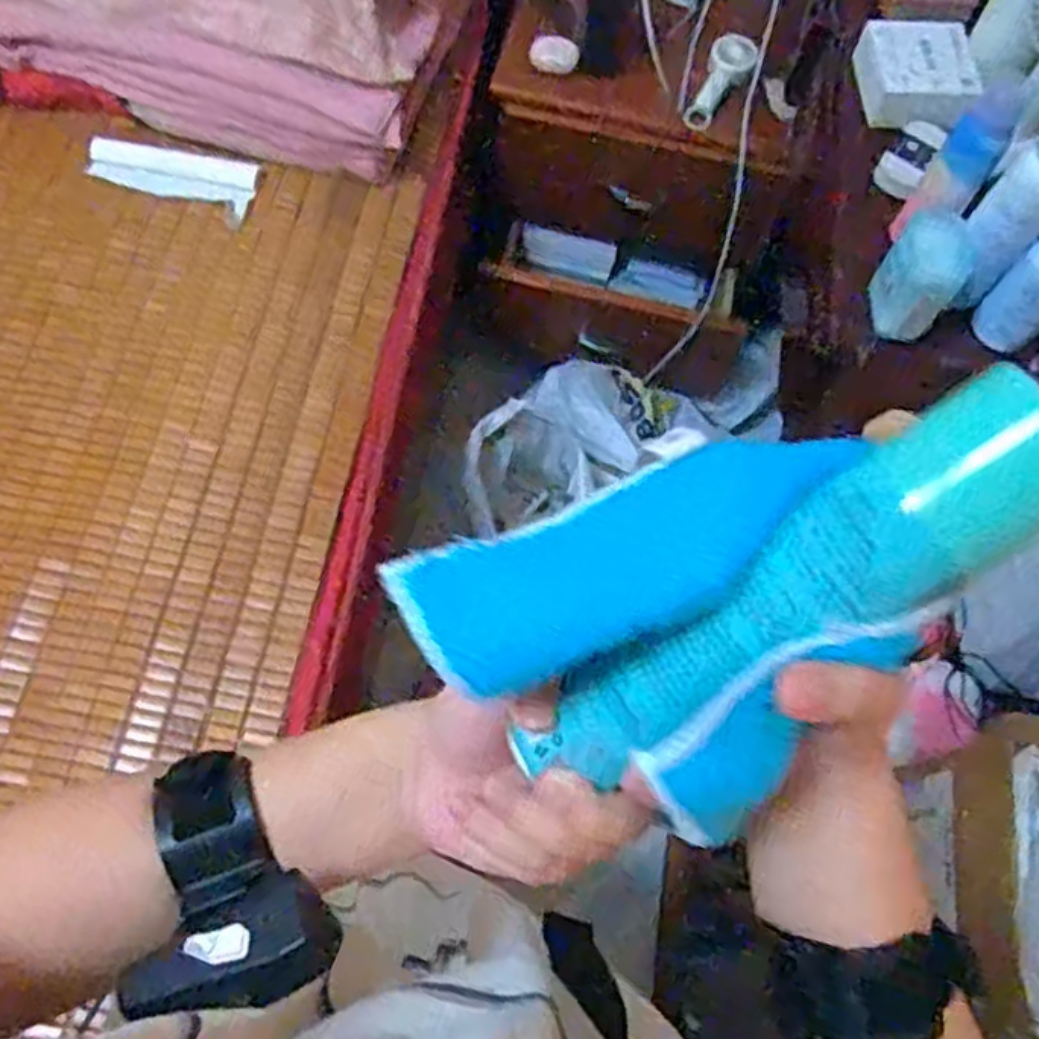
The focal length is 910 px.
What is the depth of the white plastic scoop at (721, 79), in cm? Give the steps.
Edges: (742, 34), (702, 130)
Physical size ≈ 13.5 cm
Size in pixels = √((742 - 702)² + (130 - 34)²) = 104 px
Distance = focal length · physical size / size in pixels = 910 · 13.5 / 104 = 118.1 cm
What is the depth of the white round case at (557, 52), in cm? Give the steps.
Edges: (528, 54), (580, 54)
Physical size ≈ 6.7 cm
Size in pixels = 580 - 528 = 52 px
Distance = focal length · physical size / size in pixels = 910 · 6.7 / 52 = 117.2 cm
